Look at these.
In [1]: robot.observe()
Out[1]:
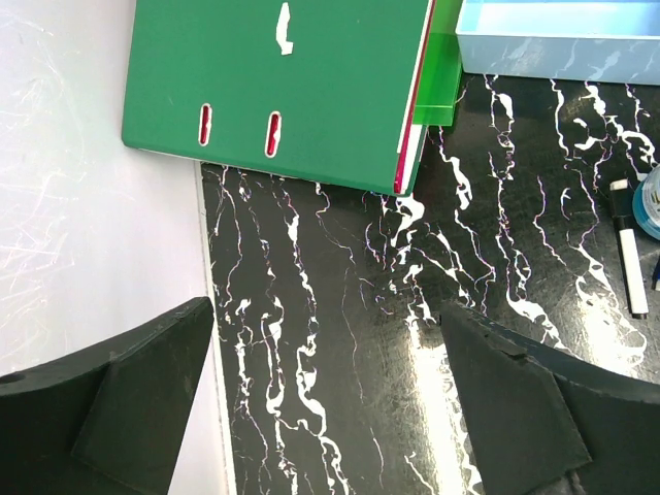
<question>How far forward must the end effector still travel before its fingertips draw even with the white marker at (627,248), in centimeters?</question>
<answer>It's 13 centimeters.</answer>
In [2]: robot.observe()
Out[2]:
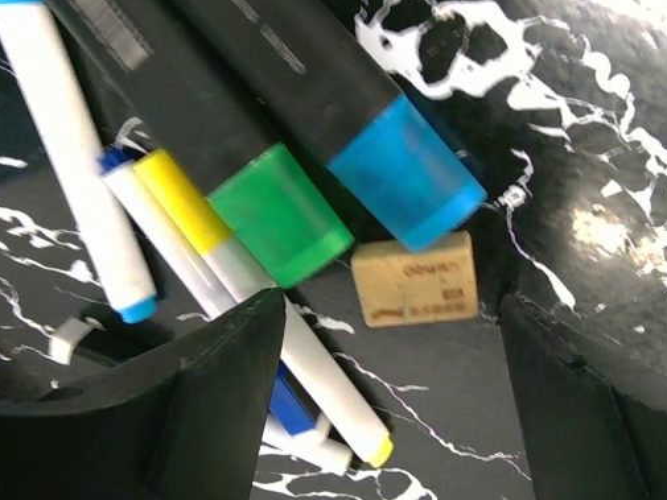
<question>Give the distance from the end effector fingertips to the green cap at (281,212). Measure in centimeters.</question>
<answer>Estimated at 4 centimeters.</answer>
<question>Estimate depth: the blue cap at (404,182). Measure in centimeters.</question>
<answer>It's roughly 13 centimeters from the lens.</answer>
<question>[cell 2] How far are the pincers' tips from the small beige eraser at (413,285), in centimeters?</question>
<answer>Distance is 1 centimeter.</answer>
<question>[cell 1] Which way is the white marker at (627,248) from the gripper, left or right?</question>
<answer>For the white marker at (627,248), it's right.</answer>
